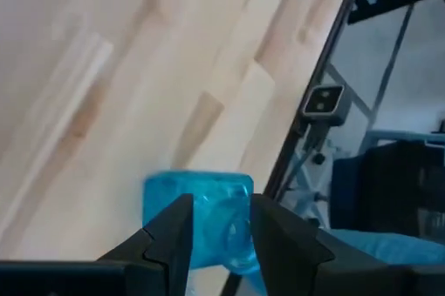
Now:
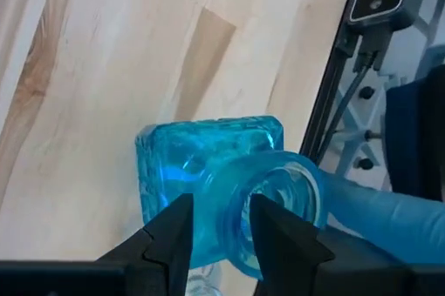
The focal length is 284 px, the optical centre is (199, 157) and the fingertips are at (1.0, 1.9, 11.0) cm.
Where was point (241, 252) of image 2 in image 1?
[231, 260]
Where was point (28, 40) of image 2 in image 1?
[80, 98]
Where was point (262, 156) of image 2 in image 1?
[239, 199]
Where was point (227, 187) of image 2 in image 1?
[218, 220]
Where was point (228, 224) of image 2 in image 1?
[219, 241]
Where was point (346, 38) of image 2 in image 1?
[300, 125]
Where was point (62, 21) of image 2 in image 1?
[106, 88]
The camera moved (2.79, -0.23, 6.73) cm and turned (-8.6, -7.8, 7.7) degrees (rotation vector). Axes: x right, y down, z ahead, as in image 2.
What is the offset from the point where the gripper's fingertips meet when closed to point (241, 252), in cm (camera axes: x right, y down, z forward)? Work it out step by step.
Same point in image 1: (231, 260)
Lens distortion: small
With the camera's turn undone = (231, 260) rotated by (8.6, 7.8, -7.7) degrees = (279, 208)
Shift in y = 208 - 252 = -44 px
Pixels from centre = 208 - 157 = 51 px
Depth = (focal length · move down - pixels from centre · move ahead) / shift = (284 · (-0.23) - 51 · 6.73) / (-44) = (-65.32 - 343.23) / (-44) = -408.55 / (-44) = 9.3 cm
Right of the camera = (x - centre x) · depth / focal length = (241 - 199) · 9.3 / 284 = 1.4 cm
Down from the camera = (y - centre y) · depth / focal length = (252 - 157) · 9.3 / 284 = 3.1 cm
From the fingertips = (right, down, depth) - fingertips = (1.4, 3.1, 9.3) - (1.0, 1.9, 11.0) = (0.4, 1.2, -1.7) cm
Would the fingertips close on that exact spot? yes
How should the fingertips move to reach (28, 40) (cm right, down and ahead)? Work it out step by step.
Same point in image 1: (80, 98)
Lens distortion: small
With the camera's turn undone = (80, 98) rotated by (8.6, 7.8, -7.7) degrees = (110, 70)
Shift in x = 110 - 28 = 82 px
Pixels from centre = 110 - 199 = -89 px
Depth = (focal length · move right - pixels from centre · move ahead) / shift = (284 · 2.79 - (-89) · 6.73) / 82 = (792.36 - (-598.97)) / 82 = 1391.33 / 82 = 17.0 cm
Right of the camera ≈ -10.4 cm
Down from the camera ≈ -7.1 cm
From the fingertips = (right, down, depth) - fingertips = (-10.4, -7.1, 17.0) - (1.0, 1.9, 11.0) = (-11.4, -9.0, 6.0) cm
Would the fingertips close on that exact spot? no
